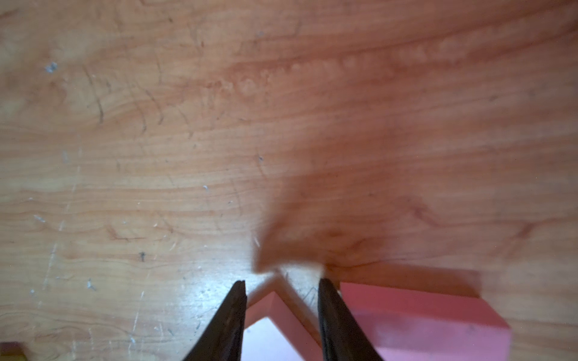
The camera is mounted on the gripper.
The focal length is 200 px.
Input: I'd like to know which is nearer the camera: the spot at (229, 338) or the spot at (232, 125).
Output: The spot at (229, 338)
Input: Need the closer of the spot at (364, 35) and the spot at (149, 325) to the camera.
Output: The spot at (364, 35)
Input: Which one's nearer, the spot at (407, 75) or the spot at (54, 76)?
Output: The spot at (407, 75)
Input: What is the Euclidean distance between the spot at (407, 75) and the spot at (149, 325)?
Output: 18.9 cm
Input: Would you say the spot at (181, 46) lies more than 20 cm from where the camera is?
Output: No
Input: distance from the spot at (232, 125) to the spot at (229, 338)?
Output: 7.8 cm
